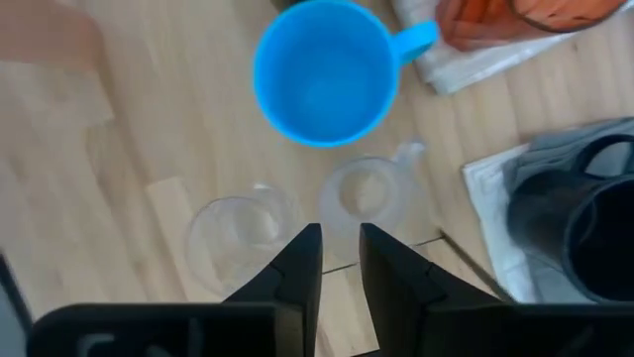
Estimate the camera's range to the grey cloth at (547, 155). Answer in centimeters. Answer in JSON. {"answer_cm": 29.8}
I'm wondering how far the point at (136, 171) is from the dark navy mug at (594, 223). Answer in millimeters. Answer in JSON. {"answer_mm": 474}
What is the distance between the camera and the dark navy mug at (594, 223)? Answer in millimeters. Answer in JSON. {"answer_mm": 310}
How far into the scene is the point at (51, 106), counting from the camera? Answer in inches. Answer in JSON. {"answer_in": 13.6}
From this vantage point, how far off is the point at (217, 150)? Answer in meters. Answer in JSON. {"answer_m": 0.334}
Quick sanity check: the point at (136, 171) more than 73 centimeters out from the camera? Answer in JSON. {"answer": false}
